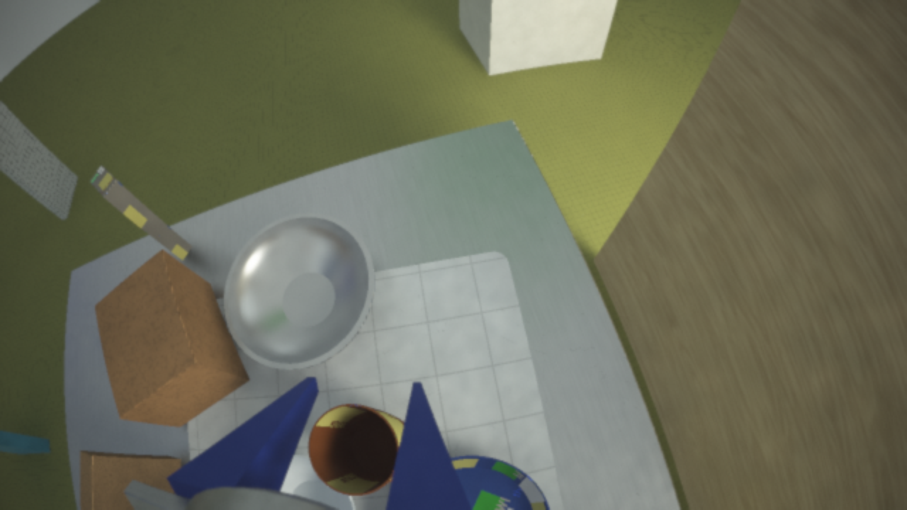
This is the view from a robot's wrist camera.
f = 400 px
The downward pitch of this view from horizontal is 65°.
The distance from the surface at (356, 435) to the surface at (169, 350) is 0.156 m.
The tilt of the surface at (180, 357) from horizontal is 0°.
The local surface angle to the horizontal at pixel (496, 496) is 0°.
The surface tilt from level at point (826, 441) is 90°.
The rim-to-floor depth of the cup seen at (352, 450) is 0.083 m.
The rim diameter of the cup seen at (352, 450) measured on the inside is 0.052 m.
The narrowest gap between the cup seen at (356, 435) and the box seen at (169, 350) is 0.101 m.
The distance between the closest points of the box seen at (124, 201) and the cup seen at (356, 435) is 0.254 m.
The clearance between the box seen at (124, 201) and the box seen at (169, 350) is 0.050 m.
